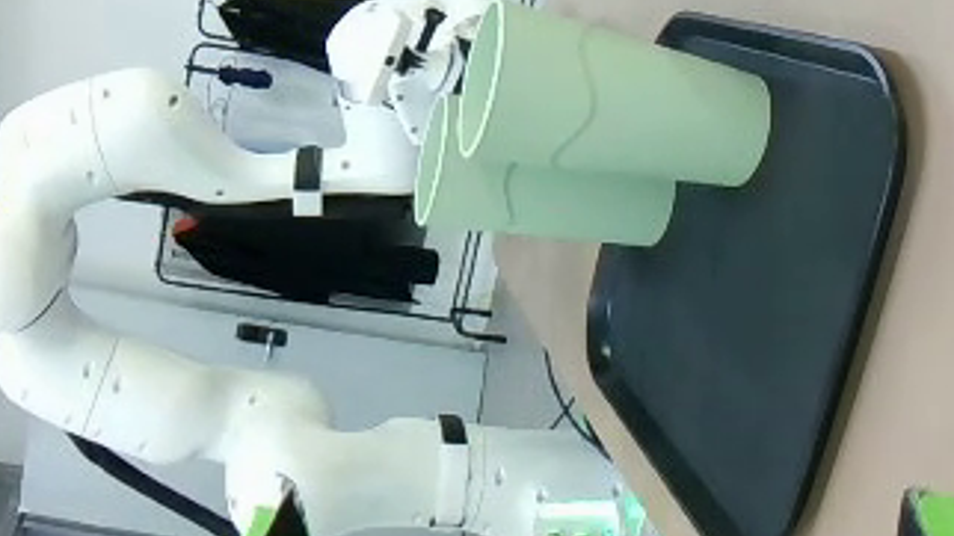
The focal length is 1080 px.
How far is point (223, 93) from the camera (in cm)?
398.1
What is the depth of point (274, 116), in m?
4.054
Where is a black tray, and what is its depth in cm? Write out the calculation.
Pixel: (727, 330)
Edge pixels: (676, 498), (801, 35)
Span in pixels = √((801 - 676)² + (498 - 35)²) = 480 px
Real span ≈ 26.5 cm
Depth = focal length × real span / span in pixels = 1080 × 26.5 / 480 = 59.6 cm
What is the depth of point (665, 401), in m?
0.656
